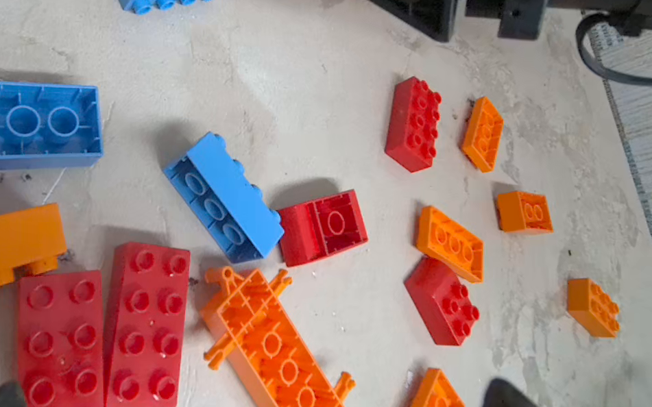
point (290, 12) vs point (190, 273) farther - point (290, 12)
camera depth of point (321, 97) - 0.322 m
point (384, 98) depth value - 0.369 m
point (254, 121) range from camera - 0.279 m
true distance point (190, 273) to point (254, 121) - 0.095 m
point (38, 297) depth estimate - 0.171 m
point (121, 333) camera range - 0.191 m
